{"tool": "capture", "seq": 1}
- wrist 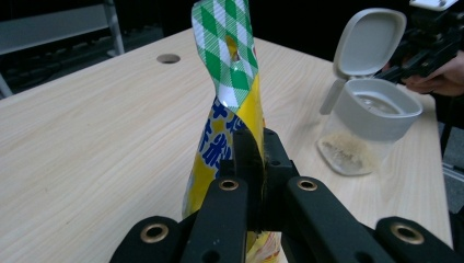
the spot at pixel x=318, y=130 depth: 14.9 in
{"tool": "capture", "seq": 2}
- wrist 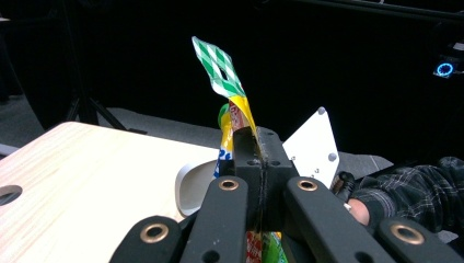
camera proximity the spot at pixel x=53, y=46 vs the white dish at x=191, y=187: the white dish at x=191, y=187
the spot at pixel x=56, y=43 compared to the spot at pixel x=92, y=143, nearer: the spot at pixel x=92, y=143
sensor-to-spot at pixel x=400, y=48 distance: 42.2 in
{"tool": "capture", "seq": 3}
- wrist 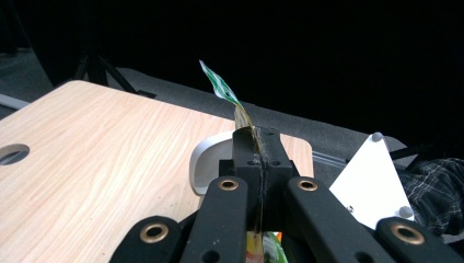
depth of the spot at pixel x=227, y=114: 62.2 in
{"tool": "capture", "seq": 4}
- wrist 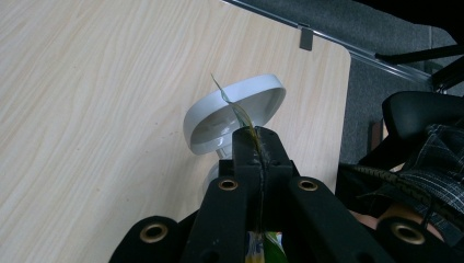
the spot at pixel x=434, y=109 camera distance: 14.3 in
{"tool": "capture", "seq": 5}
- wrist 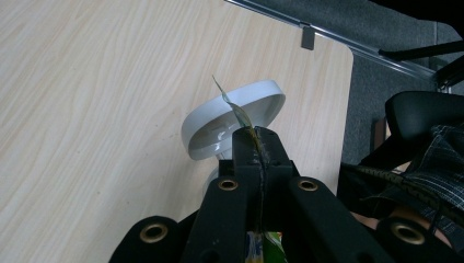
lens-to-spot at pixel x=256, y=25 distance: 15.5 in
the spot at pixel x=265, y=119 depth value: 7.3 in
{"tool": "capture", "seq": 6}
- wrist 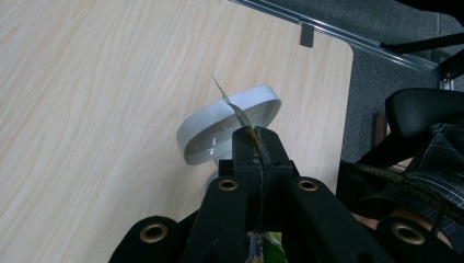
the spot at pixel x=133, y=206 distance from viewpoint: 10.8 in
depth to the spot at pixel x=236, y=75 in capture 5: 14.0 in
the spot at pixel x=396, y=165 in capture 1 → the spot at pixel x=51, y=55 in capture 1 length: 91.4 in
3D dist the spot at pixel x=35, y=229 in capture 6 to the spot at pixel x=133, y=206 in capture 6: 4.0 in
